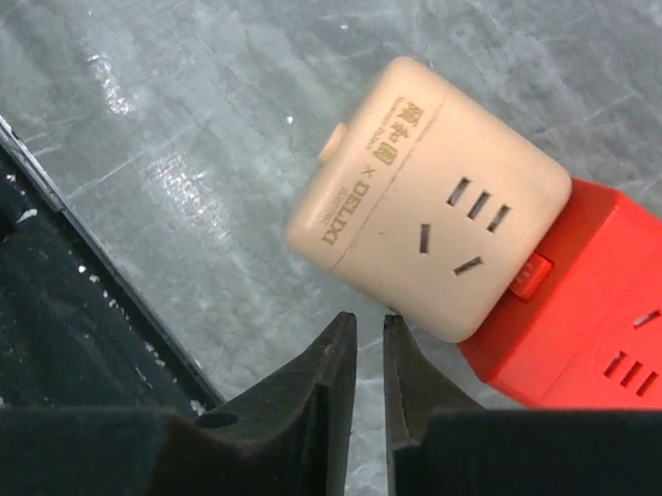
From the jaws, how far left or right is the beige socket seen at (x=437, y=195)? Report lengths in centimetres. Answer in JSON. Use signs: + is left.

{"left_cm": -1.8}

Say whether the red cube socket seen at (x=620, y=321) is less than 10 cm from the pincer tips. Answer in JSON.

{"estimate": true}

